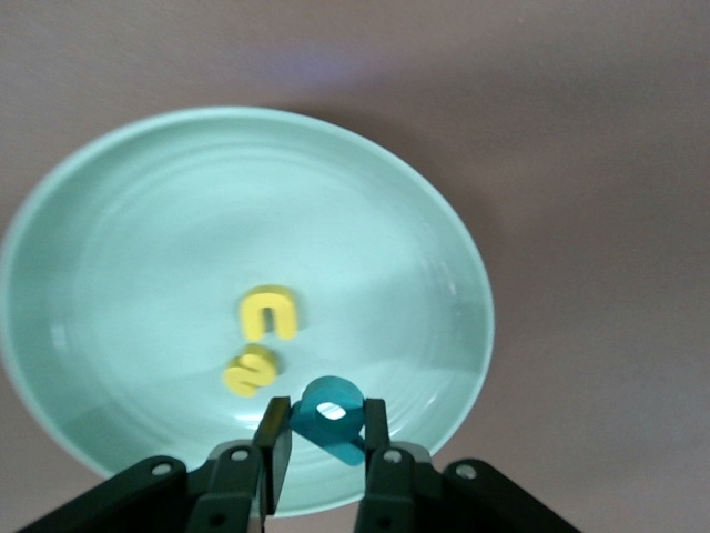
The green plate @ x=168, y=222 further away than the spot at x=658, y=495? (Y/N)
N

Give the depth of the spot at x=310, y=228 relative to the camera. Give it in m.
Roughly 0.177 meters

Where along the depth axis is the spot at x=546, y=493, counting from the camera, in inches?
Roughly 10.4 inches

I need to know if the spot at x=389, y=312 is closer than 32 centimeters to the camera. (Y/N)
Y

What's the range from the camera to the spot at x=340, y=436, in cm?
Roughly 14.3 centimeters

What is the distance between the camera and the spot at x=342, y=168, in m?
Roughly 0.162 meters

